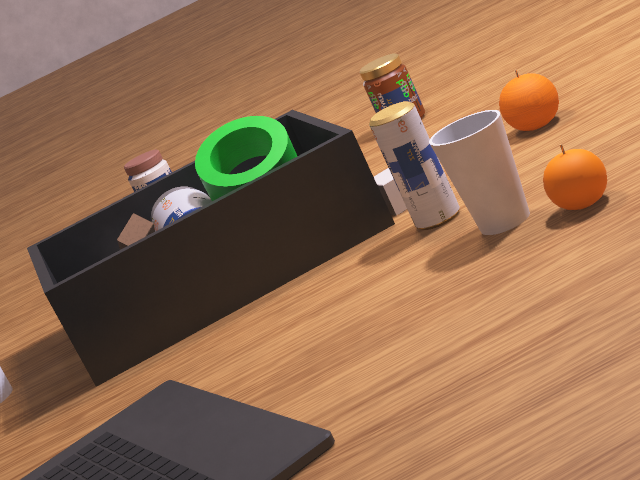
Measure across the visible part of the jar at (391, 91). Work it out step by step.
Real size ≈ 6.4 cm
Endpoints: (370, 101), (412, 82)
Apparent size = √((412 − 370)² + (101 − 82)²) = 46 px
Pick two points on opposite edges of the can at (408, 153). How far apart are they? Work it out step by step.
Real size ≈ 14.0 cm
Endpoints: (388, 107), (441, 225)
Apparent size = √((441 − 388)² + (225 − 107)²) = 129 px
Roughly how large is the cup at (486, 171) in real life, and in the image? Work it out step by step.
Real size ≈ 12.6 cm
Endpoints: (460, 119), (513, 226)
Apparent size = √((513 − 460)² + (226 − 119)²) = 119 px
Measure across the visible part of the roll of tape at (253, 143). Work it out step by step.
Real size ≈ 11.1 cm
Endpoints: (198, 173), (284, 128)
Apparent size = √((284 − 198)² + (173 − 128)²) = 97 px
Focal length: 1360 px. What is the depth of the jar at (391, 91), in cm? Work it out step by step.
Distance = focal length × real size / apparent size = 1360 × 6.4 / 46 = 189.2 cm
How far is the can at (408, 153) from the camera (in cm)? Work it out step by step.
Distance = focal length × real size / apparent size = 1360 × 14.0 / 129 = 147.6 cm
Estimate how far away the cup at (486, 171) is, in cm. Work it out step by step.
Distance = focal length × real size / apparent size = 1360 × 12.6 / 119 = 144.0 cm
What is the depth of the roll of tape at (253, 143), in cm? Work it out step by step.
Distance = focal length × real size / apparent size = 1360 × 11.1 / 97 = 155.6 cm
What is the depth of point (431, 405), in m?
1.088
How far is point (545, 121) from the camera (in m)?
1.622
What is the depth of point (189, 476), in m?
1.133
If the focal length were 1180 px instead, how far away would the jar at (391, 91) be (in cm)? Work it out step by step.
Distance = focal length × real size / apparent size = 1180 × 6.4 / 46 = 164.2 cm
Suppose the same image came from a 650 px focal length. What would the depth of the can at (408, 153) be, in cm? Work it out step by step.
Distance = focal length × real size / apparent size = 650 × 14.0 / 129 = 70.5 cm
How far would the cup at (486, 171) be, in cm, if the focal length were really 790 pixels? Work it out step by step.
Distance = focal length × real size / apparent size = 790 × 12.6 / 119 = 83.6 cm
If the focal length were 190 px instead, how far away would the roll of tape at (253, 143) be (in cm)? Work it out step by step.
Distance = focal length × real size / apparent size = 190 × 11.1 / 97 = 21.7 cm
